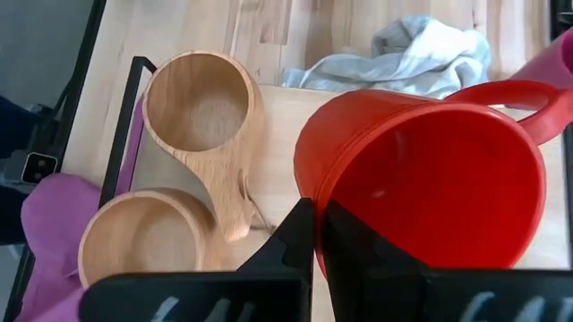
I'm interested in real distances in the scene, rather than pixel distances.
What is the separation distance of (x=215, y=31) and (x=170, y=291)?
0.50 m

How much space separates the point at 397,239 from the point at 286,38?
0.40m

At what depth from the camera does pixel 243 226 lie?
0.21m

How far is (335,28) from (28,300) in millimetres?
598

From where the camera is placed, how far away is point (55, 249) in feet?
1.33

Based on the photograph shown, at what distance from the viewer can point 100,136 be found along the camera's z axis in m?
0.44

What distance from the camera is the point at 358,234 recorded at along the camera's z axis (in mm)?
75

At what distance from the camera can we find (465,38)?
351 mm

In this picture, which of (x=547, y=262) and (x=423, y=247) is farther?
(x=547, y=262)

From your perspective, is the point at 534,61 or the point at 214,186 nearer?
the point at 214,186

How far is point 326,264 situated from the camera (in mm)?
91

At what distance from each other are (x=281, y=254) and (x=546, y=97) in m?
0.13

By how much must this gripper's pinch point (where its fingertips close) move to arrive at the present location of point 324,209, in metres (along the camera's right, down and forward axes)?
(0.000, -0.003, -0.016)

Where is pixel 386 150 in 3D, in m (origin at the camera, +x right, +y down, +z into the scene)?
(0.053, -0.006, 0.164)

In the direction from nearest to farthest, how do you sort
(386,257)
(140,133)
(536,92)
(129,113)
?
(386,257) → (536,92) → (129,113) → (140,133)

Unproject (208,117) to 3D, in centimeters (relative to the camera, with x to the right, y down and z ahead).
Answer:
(-7.9, -4.1, 27.3)

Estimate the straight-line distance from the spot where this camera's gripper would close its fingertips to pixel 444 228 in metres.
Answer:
0.07

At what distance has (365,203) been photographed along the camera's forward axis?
166mm

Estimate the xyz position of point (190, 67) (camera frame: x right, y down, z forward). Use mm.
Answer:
(-84, -77, 238)

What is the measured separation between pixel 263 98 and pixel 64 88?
38.4 centimetres

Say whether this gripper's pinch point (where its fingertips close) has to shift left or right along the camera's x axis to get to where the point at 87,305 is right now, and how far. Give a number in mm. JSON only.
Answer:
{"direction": "left", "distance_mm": 36}

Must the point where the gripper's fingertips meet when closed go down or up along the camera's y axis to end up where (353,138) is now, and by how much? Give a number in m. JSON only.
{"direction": "up", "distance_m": 0.026}

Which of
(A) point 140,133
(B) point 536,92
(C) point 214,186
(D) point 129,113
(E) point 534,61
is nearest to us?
(B) point 536,92

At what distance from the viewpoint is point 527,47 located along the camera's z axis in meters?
0.45

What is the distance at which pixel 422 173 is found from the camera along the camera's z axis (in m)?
0.15
